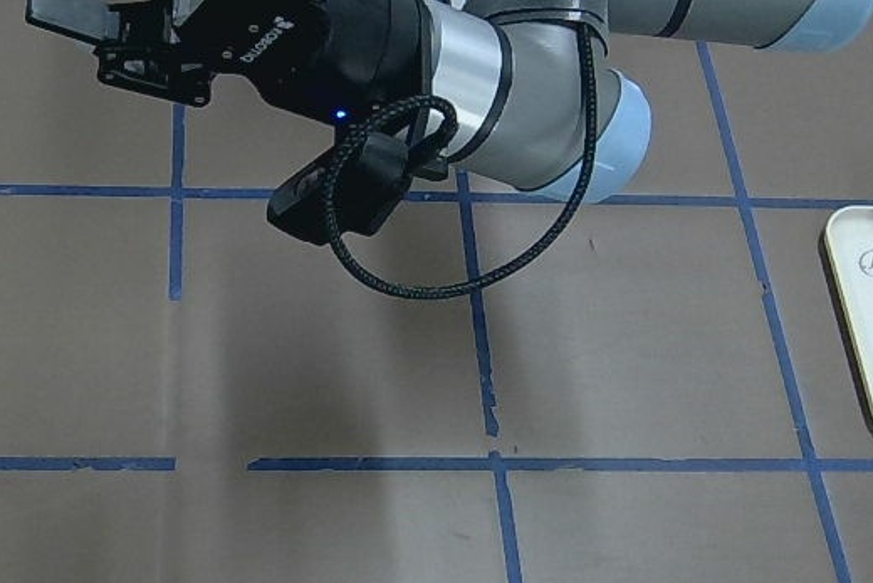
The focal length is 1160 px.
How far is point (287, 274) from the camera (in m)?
0.937
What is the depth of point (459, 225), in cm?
96.8
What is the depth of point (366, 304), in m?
0.923
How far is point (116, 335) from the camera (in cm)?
90.4
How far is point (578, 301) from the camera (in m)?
0.937
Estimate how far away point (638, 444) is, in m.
0.874
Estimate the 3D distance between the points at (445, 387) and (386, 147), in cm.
41.6
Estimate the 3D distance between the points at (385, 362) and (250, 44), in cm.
39.6
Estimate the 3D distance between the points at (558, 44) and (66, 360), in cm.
45.6
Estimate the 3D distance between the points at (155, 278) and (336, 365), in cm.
16.1
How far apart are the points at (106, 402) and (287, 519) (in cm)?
16.1
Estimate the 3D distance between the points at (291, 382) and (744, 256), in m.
0.398
